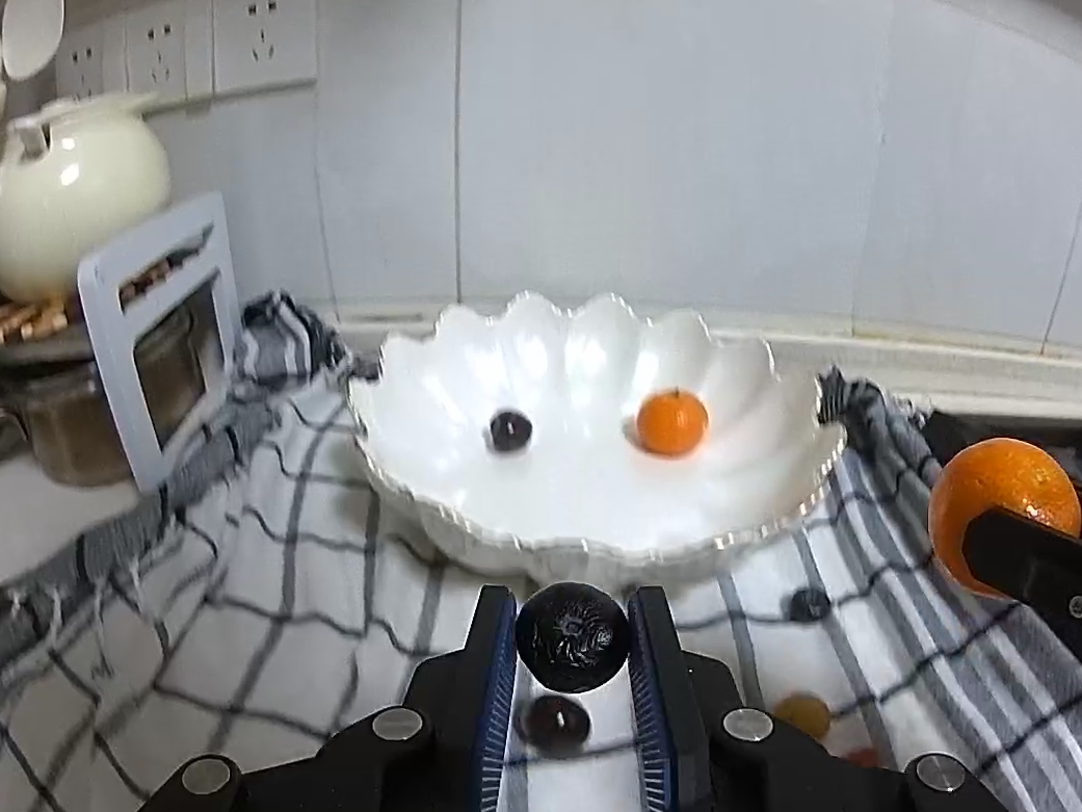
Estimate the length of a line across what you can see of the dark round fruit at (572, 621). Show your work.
Real span ≈ 2.2 cm
Endpoints: (572, 582), (572, 692)
Span in pixels = 692 - 582 = 110 px
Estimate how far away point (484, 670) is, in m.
0.092
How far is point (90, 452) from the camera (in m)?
0.348
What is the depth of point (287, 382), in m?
0.443
